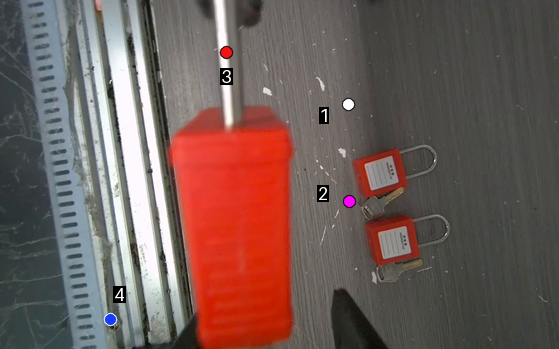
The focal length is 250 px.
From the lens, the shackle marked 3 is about 4.4 centimeters away.
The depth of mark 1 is 27.1 centimeters.
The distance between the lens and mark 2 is 27.8 centimeters.
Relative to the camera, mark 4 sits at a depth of 28.5 centimeters.
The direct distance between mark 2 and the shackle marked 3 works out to 25.5 centimeters.
